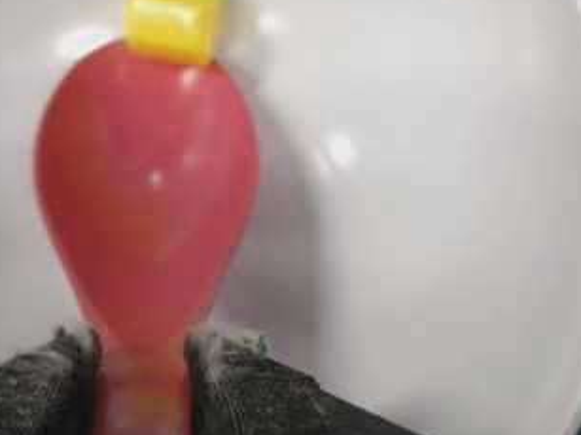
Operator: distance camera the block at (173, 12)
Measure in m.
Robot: approximately 0.202 m
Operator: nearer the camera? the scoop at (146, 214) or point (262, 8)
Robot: the scoop at (146, 214)
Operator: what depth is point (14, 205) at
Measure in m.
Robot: approximately 0.227 m
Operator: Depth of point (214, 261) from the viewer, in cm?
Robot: approximately 18.5 cm
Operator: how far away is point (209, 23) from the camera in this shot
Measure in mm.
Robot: approximately 203 mm
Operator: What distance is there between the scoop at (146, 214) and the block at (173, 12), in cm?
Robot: approximately 3.5 cm
